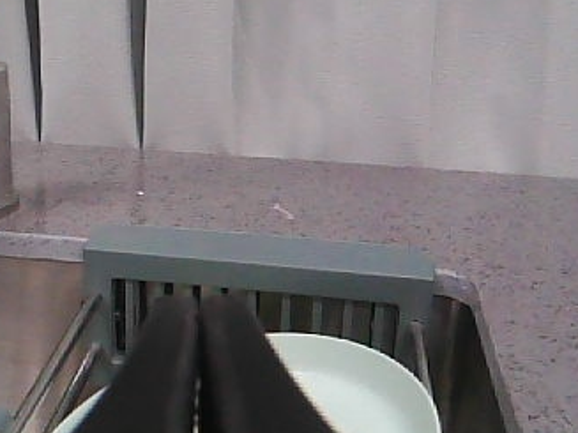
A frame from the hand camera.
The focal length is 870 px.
What depth would a depth sensor at the camera report for pixel 114,310?
Options: 14.0 in | 19.7 in | 27.8 in
19.7 in
Does the camera see pixel 433,189 from a shorter distance than pixel 99,379?
Options: Yes | No
No
Compute the depth of pixel 159,60 in camera coordinates.
Options: 14.9 in | 41.1 in | 24.7 in | 68.2 in
24.7 in
